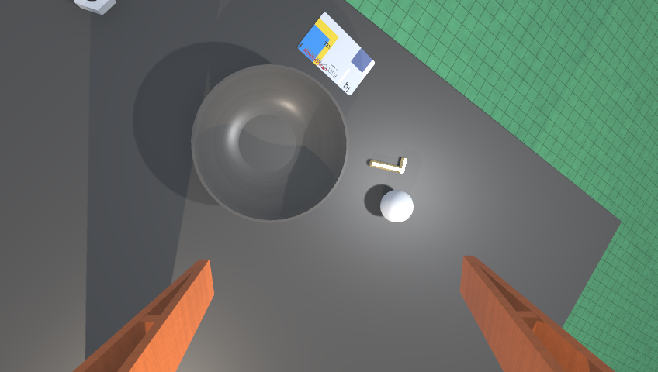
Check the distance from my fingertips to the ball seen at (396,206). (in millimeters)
About 346 mm.

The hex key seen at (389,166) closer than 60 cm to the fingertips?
Yes.

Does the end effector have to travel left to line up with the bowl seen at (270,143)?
Yes.

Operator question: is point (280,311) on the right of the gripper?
No.

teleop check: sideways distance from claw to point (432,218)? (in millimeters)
Right 143 mm.

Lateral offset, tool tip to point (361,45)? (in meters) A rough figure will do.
Right 0.03 m.

